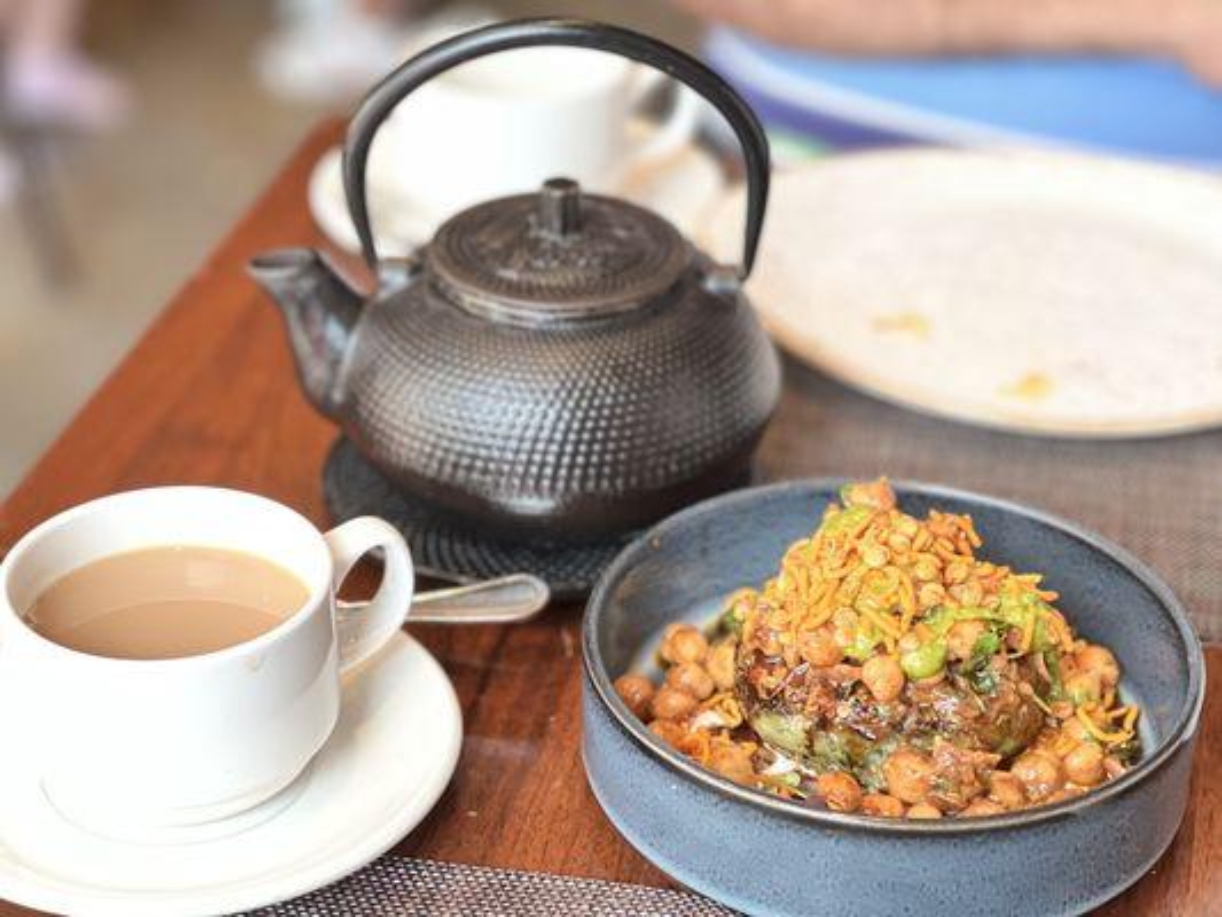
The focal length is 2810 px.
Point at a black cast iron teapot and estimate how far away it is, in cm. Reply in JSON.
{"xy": [539, 335], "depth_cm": 83.0}
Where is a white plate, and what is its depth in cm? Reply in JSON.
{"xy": [418, 223], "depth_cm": 105.1}
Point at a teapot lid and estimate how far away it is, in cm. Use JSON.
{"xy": [555, 255], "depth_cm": 84.3}
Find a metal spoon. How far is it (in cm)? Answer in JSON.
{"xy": [480, 601], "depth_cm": 83.1}
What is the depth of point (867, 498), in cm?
77.1
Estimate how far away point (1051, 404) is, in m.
0.953
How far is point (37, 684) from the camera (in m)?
0.716
